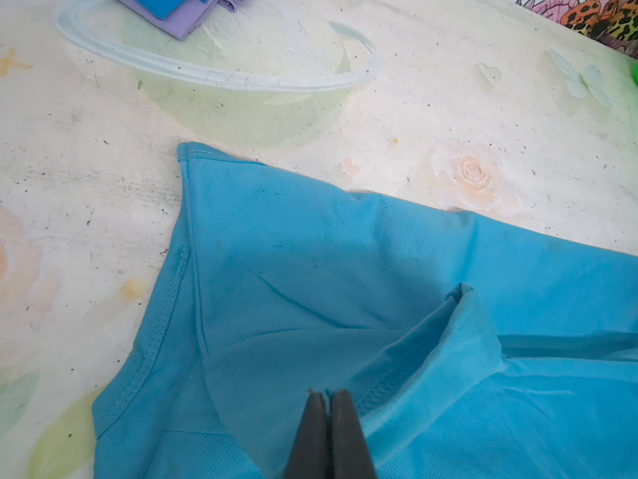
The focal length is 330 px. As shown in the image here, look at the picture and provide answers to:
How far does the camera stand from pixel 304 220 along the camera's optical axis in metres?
0.24

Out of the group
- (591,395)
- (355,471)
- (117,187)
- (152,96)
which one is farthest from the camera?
(591,395)

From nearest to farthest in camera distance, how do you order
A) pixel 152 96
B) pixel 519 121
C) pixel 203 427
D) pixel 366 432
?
pixel 366 432, pixel 203 427, pixel 152 96, pixel 519 121

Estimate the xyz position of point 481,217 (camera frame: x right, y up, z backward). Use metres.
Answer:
(0.145, 0.019, -0.294)

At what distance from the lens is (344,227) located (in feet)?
0.82

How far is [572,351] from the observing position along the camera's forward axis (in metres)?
0.28

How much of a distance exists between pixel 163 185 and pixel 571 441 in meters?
0.35

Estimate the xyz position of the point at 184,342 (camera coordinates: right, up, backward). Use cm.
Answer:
(-7.7, -5.5, -20.0)

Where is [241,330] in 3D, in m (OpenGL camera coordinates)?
(-0.046, -0.051, -0.208)

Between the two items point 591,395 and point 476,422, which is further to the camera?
point 591,395

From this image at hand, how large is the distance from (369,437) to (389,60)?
341 millimetres

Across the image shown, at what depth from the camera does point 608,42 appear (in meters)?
0.56

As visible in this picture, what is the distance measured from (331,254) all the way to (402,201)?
0.255 feet

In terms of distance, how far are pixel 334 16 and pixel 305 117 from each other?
13.9cm

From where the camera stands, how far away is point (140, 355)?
0.19 metres

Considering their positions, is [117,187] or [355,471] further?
[117,187]

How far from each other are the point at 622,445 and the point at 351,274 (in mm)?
257

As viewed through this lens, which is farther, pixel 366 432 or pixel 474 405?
pixel 474 405

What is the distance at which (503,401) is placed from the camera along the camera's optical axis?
25.1 cm

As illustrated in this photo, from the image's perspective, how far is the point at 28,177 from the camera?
8.19 inches

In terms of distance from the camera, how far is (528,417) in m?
0.25

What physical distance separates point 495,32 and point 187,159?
1.467ft

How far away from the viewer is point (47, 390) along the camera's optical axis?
17.9 centimetres
